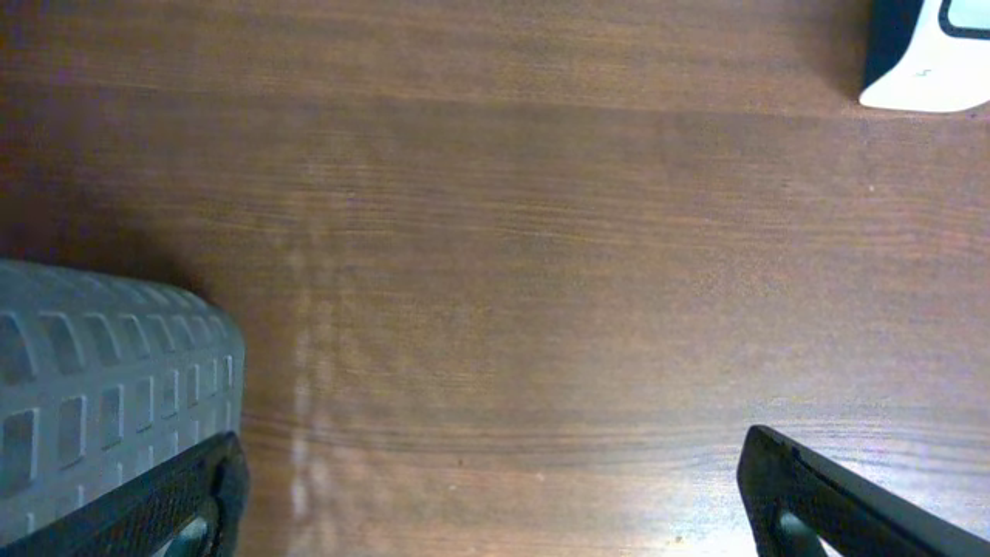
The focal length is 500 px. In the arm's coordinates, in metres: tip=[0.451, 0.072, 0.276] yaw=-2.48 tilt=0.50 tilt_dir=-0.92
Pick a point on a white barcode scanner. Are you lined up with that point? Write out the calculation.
White barcode scanner: pixel (925, 76)
Where the gripper would land: (494, 340)
Offset right in the picture ≈ 0.297 m
Offset up in the picture ≈ 0.187 m
Picture right, in the arm's axes = (cos(yaw), sin(yaw)) = (cos(-2.48), sin(-2.48)) = (-0.789, -0.614)
Picture up, in the arm's axes = (-sin(yaw), cos(yaw)) = (0.614, -0.789)
Move = offset right × picture right + offset up × picture up = 0.297 × (-0.789, -0.614) + 0.187 × (0.614, -0.789) = (-0.120, -0.330) m
Target = tip + move = (0.451, 0.072) + (-0.120, -0.330) = (0.331, -0.258) m
Distance to move = √((-0.120)² + (-0.330)²) = 0.351 m
Lined up (within 0.02 m)? 0.351 ≥ 0.02, so no
